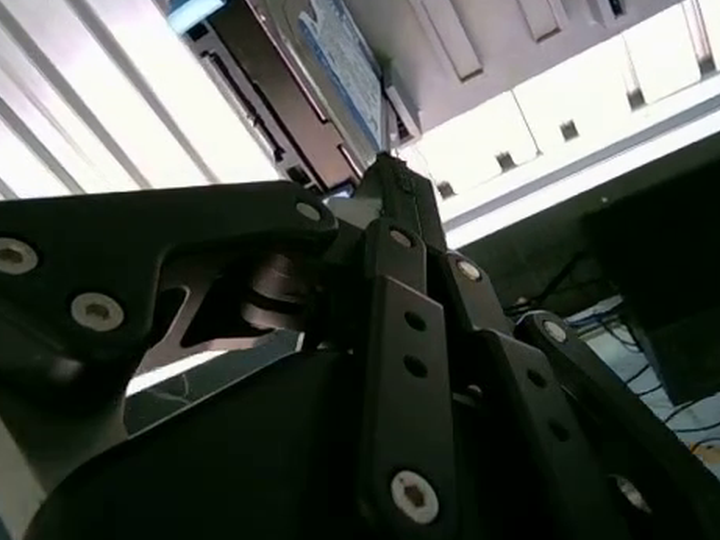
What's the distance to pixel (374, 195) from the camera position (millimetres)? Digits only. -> 149
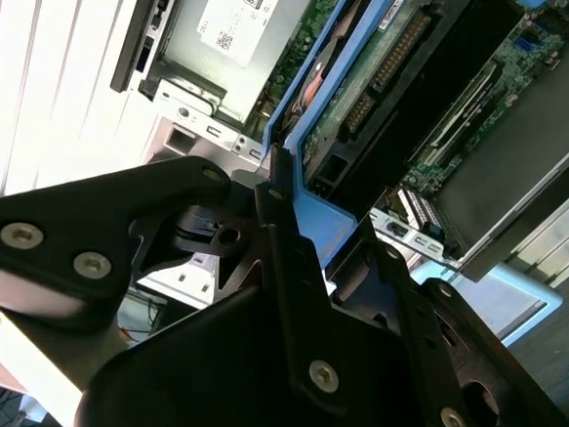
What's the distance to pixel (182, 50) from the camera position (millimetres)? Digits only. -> 283
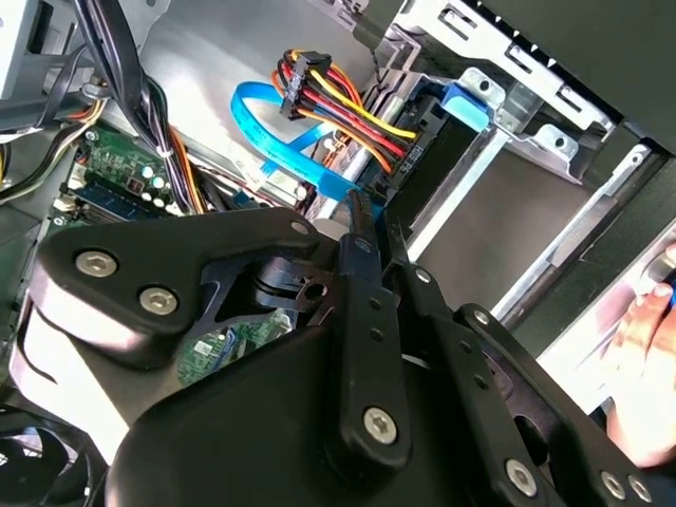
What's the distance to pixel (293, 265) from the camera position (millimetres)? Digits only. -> 111
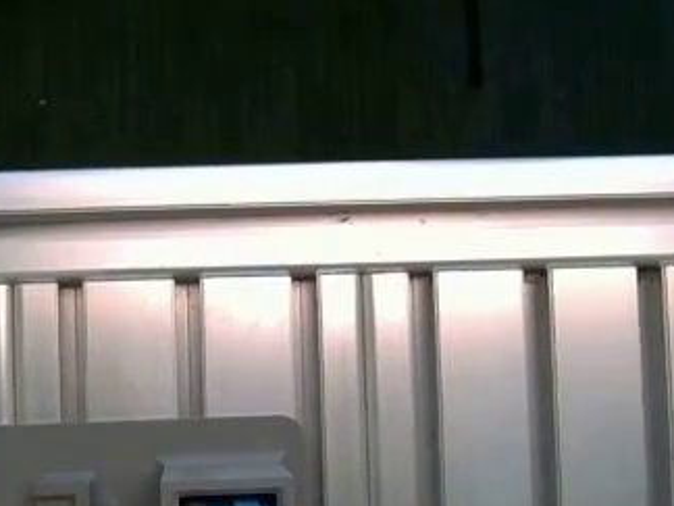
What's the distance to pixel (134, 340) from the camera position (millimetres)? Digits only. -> 270
